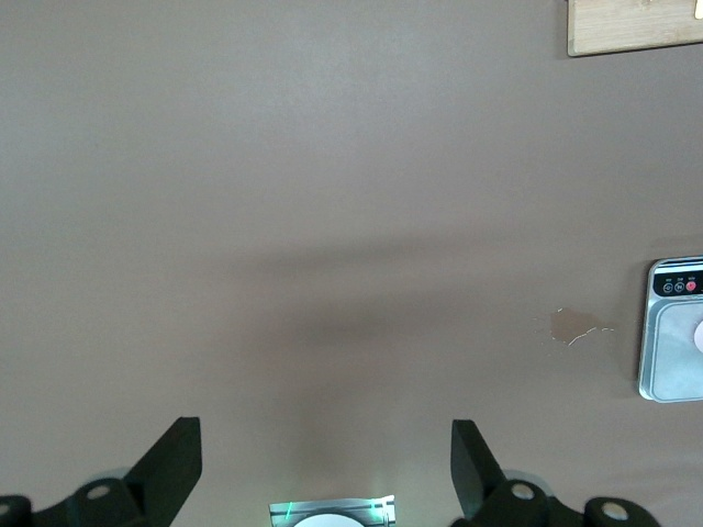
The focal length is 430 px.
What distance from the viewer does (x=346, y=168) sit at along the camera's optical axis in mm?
528

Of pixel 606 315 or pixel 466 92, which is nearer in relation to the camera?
pixel 466 92

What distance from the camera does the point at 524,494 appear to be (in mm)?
102

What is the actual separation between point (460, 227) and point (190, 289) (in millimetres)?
367

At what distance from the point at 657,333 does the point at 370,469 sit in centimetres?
44.6

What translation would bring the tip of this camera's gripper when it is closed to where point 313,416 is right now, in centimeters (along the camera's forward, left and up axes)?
(46.1, 5.0, -15.6)

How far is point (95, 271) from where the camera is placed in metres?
0.564

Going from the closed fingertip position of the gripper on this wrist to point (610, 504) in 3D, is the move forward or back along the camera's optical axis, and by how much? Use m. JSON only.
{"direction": "back", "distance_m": 0.069}

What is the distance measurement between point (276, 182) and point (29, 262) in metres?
0.350

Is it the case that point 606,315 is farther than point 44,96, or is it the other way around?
point 606,315

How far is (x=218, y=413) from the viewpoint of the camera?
0.624m

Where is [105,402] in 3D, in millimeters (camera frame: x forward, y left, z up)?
(619, 365, -197)

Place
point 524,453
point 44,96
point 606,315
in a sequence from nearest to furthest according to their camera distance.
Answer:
1. point 44,96
2. point 606,315
3. point 524,453

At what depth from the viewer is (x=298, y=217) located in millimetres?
545

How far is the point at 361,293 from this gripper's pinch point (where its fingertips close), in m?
0.410

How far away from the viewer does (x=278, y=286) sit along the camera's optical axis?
1.869ft

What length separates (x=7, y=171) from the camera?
52.8cm

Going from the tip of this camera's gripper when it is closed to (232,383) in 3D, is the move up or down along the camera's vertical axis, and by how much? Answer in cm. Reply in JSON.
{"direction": "down", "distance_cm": 10.4}

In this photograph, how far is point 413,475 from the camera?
0.655 metres

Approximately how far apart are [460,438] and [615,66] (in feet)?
1.766

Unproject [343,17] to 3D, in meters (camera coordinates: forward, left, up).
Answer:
(0.482, 0.013, 0.287)

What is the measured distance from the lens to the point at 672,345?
55.8 centimetres

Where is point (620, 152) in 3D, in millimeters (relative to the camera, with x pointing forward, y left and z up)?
(524, -329, 144)

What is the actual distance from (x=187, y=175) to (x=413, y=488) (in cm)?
56.5

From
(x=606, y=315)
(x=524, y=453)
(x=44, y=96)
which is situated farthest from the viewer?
(x=524, y=453)

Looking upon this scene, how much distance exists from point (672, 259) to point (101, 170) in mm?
739

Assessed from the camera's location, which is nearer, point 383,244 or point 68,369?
point 383,244
